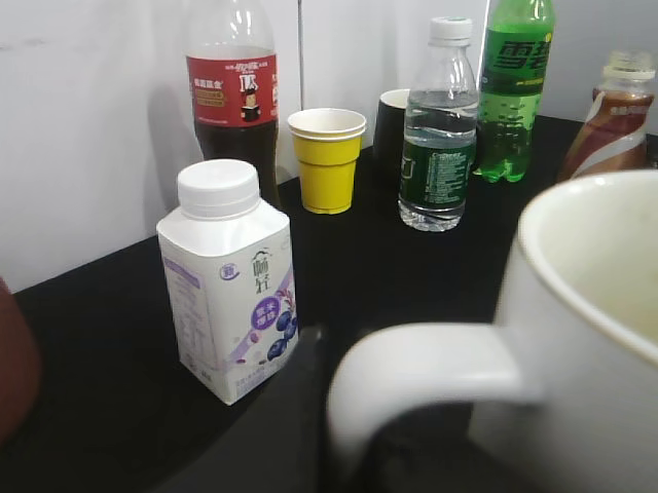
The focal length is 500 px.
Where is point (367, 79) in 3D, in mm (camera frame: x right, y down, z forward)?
(46, -179, 606)

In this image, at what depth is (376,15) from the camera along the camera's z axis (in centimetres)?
58.3

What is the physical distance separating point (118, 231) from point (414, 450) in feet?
1.260

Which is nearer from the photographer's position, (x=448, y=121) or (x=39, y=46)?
(x=39, y=46)

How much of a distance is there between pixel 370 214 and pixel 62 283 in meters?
0.262

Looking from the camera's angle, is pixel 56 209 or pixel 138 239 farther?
pixel 138 239

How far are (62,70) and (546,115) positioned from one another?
2.192 ft

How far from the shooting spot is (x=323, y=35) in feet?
1.726

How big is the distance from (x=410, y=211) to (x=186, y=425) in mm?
263

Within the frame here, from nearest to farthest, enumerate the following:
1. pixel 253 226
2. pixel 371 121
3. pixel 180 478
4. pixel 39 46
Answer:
pixel 180 478 < pixel 253 226 < pixel 39 46 < pixel 371 121

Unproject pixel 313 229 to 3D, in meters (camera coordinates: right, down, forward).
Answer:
(-0.014, 0.000, 0.446)

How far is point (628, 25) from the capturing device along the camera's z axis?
0.666 metres

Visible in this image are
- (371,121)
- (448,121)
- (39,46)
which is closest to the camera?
(39,46)

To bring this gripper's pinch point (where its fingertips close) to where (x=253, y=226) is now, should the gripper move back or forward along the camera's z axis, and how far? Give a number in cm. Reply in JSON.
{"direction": "forward", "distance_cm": 13.1}

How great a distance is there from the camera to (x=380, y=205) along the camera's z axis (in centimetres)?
49.3

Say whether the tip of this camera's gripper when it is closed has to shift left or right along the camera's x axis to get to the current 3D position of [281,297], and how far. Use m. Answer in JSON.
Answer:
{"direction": "left", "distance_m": 0.028}

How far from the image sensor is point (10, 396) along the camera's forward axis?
252 mm

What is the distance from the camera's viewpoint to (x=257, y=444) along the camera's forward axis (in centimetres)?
7.2

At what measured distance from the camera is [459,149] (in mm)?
413

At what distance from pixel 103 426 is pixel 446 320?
0.209 m

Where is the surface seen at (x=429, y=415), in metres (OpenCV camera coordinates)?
(0.015, 0.028, 0.078)

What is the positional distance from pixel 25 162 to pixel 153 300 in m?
0.124

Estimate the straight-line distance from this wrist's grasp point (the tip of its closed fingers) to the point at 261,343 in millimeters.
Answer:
159

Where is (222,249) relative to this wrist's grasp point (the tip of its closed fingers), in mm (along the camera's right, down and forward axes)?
(-53, -22, 119)

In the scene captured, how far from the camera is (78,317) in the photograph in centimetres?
33.5

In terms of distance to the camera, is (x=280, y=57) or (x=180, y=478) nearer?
(x=180, y=478)

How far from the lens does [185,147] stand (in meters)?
0.430
